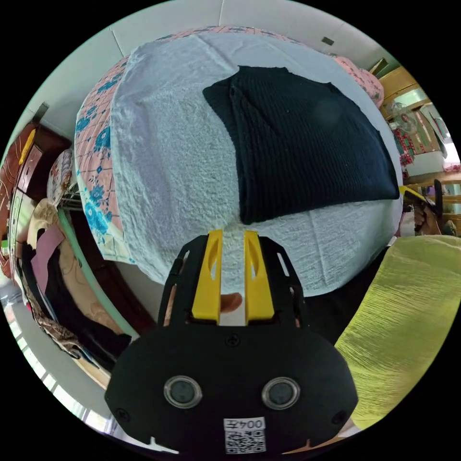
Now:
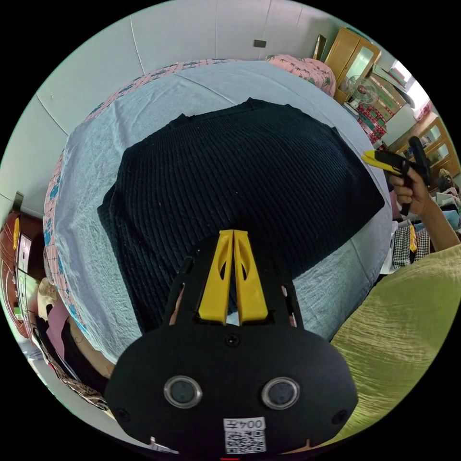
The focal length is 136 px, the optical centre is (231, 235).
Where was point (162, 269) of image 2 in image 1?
[286, 147]
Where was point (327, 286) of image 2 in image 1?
[365, 223]
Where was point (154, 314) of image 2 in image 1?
[269, 180]
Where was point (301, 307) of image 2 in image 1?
[352, 227]
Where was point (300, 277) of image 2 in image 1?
[354, 204]
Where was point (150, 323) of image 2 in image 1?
[261, 188]
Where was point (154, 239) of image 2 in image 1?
[282, 126]
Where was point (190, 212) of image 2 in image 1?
[308, 124]
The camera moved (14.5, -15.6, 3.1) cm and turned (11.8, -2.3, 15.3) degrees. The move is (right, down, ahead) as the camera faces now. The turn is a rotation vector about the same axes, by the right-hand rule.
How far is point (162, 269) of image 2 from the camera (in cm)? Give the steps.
In image 1: (286, 147)
Lens distortion: too large to triangulate
Depth by eye ≈ 15.9 cm
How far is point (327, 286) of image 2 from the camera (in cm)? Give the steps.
In image 1: (365, 223)
Lens distortion: too large to triangulate
Depth by eye ≈ 19.2 cm
